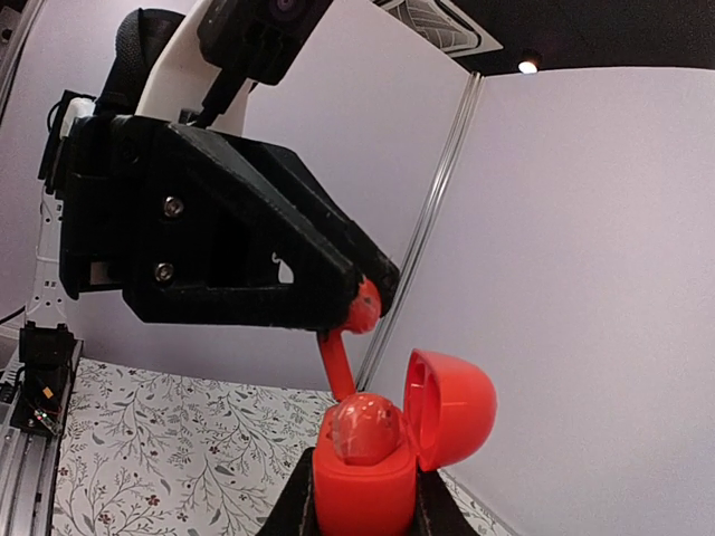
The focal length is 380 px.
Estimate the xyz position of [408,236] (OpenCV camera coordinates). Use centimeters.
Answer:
(13.0, -7.9, 99.9)

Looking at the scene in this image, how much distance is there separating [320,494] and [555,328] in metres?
0.694

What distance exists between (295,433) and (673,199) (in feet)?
2.697

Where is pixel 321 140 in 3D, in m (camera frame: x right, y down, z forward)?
(-0.083, -0.276, 0.804)

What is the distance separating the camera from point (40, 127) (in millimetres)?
502

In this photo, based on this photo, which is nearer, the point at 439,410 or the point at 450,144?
the point at 439,410

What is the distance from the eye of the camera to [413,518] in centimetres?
6.8

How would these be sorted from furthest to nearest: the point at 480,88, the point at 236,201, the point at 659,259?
1. the point at 480,88
2. the point at 659,259
3. the point at 236,201

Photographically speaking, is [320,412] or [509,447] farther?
[320,412]

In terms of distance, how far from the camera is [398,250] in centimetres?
99.7

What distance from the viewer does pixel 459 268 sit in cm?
87.8

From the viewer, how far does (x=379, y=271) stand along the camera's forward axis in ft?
0.331

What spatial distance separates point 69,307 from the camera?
628mm

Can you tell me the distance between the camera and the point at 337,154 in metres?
0.834

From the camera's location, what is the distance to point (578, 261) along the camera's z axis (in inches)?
24.97

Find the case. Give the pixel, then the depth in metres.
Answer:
[363,491], 0.058 metres

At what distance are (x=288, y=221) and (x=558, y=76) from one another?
93.1cm

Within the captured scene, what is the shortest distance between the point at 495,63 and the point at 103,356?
10.268 ft
